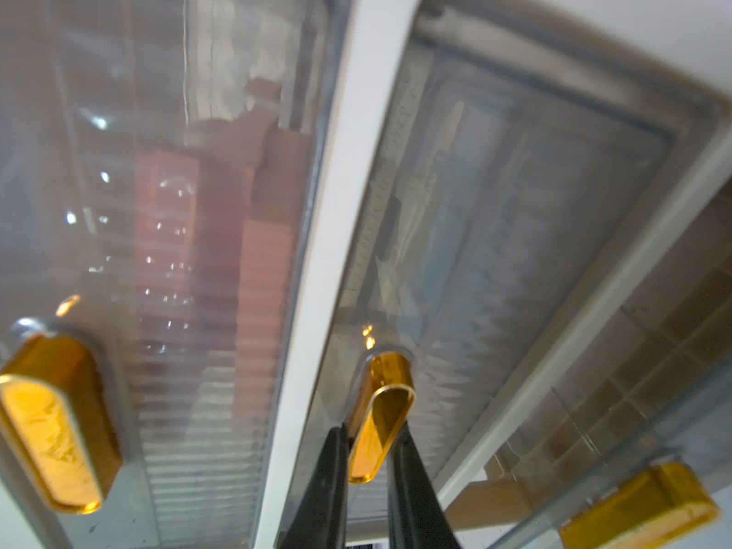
Is the spot at (380, 455) or the spot at (118, 280) the nearer one?

spot at (118, 280)

Camera-to-spot at (214, 245) range in cm?

6.2

i need the depth for the spot at (393, 512)
Answer in cm.

6.4

depth of the spot at (119, 334)
Answer in cm.

7.0

